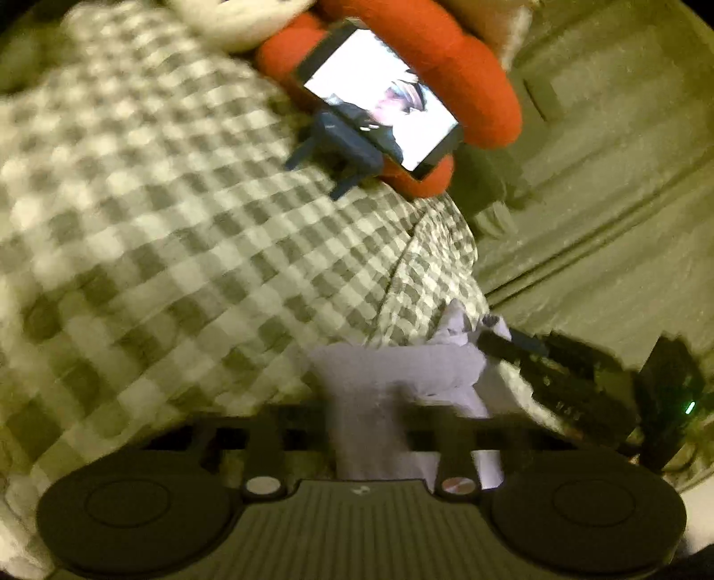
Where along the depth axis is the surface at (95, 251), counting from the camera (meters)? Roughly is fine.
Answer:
0.11m, roughly.
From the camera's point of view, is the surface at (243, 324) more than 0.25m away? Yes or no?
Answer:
No
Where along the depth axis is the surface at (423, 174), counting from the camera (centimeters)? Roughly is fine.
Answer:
Close to 31cm.
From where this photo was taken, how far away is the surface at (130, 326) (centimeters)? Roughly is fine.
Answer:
Approximately 12cm.
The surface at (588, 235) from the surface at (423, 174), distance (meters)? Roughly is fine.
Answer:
approx 1.84m
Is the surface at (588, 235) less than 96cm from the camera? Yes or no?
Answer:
No
